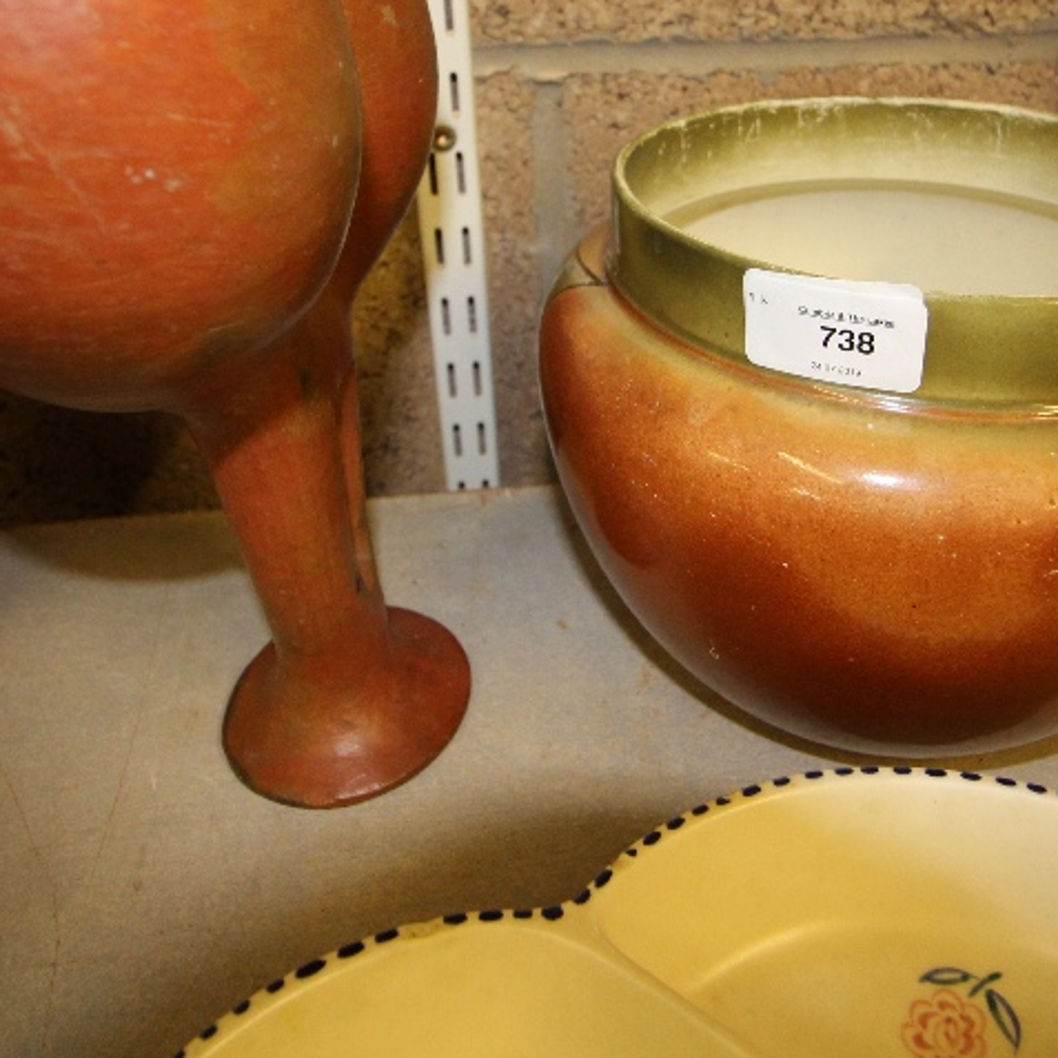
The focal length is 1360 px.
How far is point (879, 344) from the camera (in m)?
0.352
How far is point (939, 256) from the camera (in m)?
0.482
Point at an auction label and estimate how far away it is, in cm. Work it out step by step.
Position in the image: (835, 329)
Edge pixels: (741, 309), (923, 349)
Size in the image = sqrt((923 - 741)^2 + (349 - 309)^2) = 186 px
Real size ≈ 4.9 cm
Distance = focal length * real size / size in the image = 1360 * 4.9 / 186 = 35.8 cm
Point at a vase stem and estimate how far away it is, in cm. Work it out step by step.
Position in the image: (318, 586)
Edge pixels: (273, 347), (362, 795)
Size in the image = sqrt((362 - 273)^2 + (795 - 347)^2) = 457 px
Real size ≈ 15.5 cm
Distance = focal length * real size / size in the image = 1360 * 15.5 / 457 = 46.1 cm
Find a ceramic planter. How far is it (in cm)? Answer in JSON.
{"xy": [934, 446], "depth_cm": 34.9}
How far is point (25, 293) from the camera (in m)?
0.282
